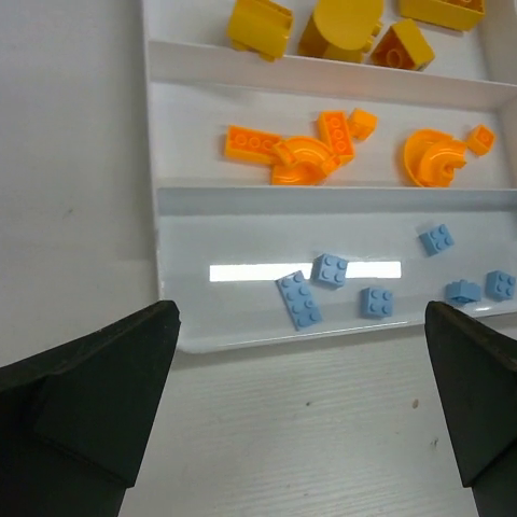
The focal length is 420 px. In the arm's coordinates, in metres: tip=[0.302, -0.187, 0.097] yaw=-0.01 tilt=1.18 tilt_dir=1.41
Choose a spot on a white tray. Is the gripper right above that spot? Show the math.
White tray: pixel (233, 232)
Where the gripper would land: (254, 334)
Error right in the image ≈ -0.015 m
Error up in the image ≈ 0.057 m
Image right, in the arm's axes = (cos(yaw), sin(yaw)) = (cos(-0.01), sin(-0.01)) = (1.000, -0.010)
Image up, in the arm's axes = (-sin(yaw), cos(yaw)) = (0.010, 1.000)
Move = error right × image right + error up × image up = -0.015 × (1.000, -0.010) + 0.057 × (0.010, 1.000) = (-0.014, 0.057) m
Goal = tip + move = (0.302, -0.187) + (-0.014, 0.057) = (0.288, -0.130) m
Distance to move = √((-0.014)² + 0.057²) = 0.059 m
Lined up (within 0.02 m)? 0.059 ≥ 0.02, so no
